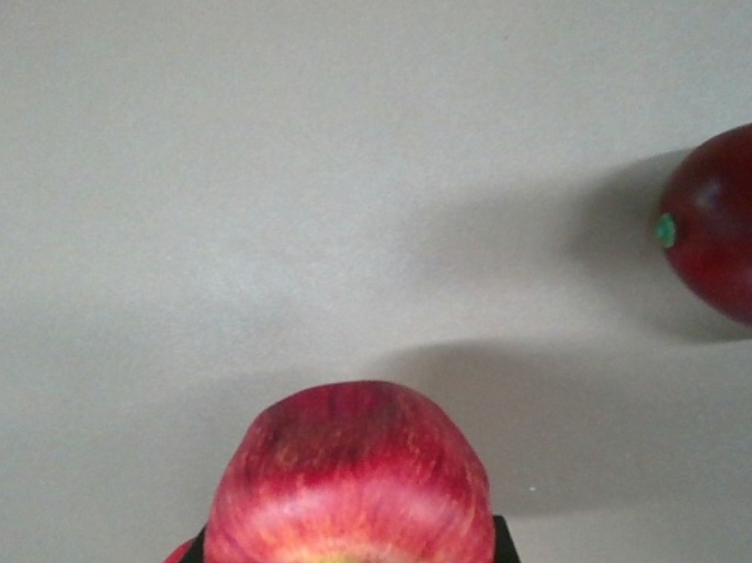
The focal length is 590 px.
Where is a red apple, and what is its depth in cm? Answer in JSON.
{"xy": [349, 544], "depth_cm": 11.5}
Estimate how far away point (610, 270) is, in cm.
19.9
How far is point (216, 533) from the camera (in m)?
0.123
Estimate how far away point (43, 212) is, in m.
0.235
